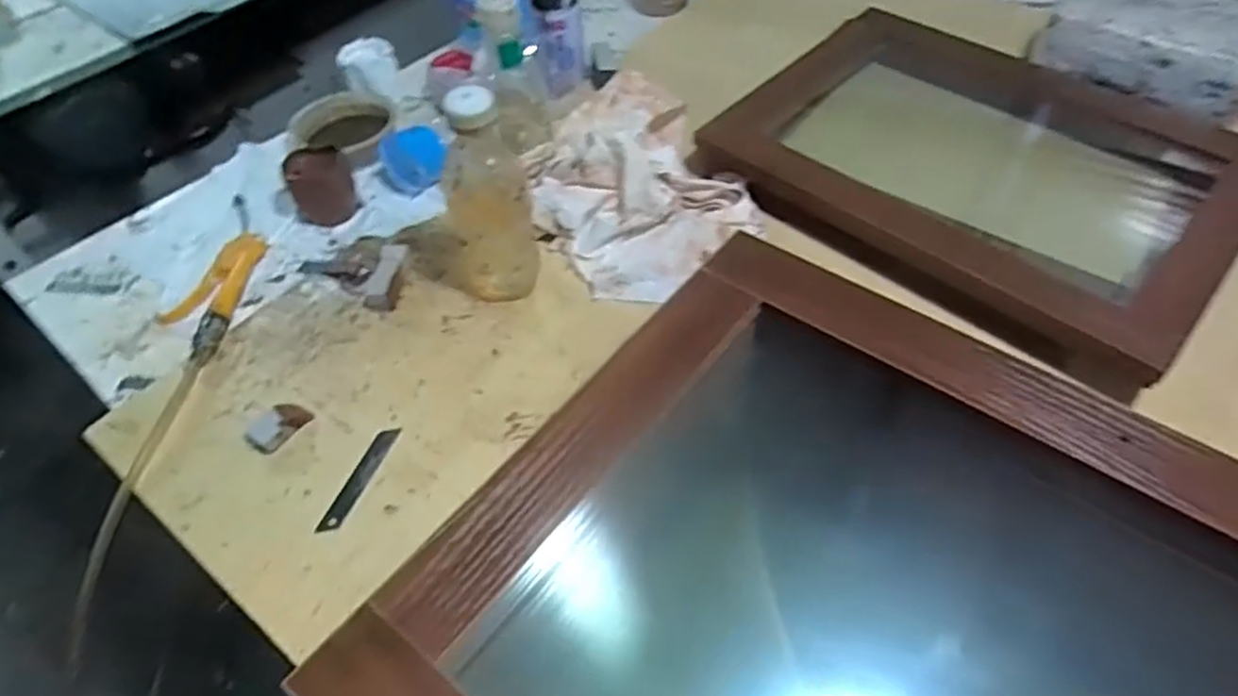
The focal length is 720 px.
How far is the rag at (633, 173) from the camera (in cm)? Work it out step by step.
Endpoints: (565, 113), (688, 278)
Actual size ~ 21.0 cm
Apparent size = sqrt((688 - 565)**2 + (278 - 113)**2) = 206 px
Depth = focal length * actual size / apparent size = 720 * 21.0 / 206 = 73.4 cm
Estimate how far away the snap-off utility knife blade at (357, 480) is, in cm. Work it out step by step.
Endpoints: (393, 428), (324, 532)
Actual size ~ 10.1 cm
Apparent size = sqrt((393 - 324)**2 + (532 - 428)**2) = 125 px
Depth = focal length * actual size / apparent size = 720 * 10.1 / 125 = 58.2 cm
